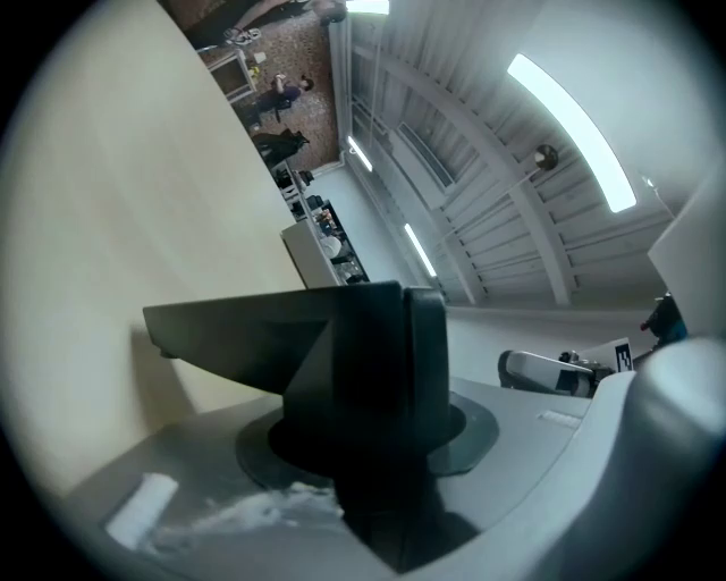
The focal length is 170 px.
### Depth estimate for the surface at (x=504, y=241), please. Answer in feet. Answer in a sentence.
The z-distance from the camera to the surface at (x=504, y=241) is 6.4 ft.

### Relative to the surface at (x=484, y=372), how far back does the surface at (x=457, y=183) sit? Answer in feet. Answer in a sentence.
Along the optical axis, the surface at (x=457, y=183) is offset behind the surface at (x=484, y=372) by 1.5 ft.

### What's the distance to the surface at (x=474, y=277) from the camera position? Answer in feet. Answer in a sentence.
Relative to the camera, the surface at (x=474, y=277) sits at a depth of 9.3 ft.

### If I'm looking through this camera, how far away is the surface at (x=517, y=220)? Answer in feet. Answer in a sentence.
In camera coordinates, the surface at (x=517, y=220) has a depth of 5.3 ft.

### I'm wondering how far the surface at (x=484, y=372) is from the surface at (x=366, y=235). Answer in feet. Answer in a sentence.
The vector from the surface at (x=366, y=235) to the surface at (x=484, y=372) has a length of 13.2 ft.

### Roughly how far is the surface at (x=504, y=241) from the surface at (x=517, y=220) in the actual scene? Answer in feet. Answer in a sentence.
The surface at (x=504, y=241) and the surface at (x=517, y=220) are 1.3 ft apart.

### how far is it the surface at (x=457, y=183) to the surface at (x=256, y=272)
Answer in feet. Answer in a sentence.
The surface at (x=457, y=183) and the surface at (x=256, y=272) sit about 9.6 ft from each other.

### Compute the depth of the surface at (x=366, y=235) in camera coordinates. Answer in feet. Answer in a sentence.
The depth at the surface at (x=366, y=235) is 15.0 ft.

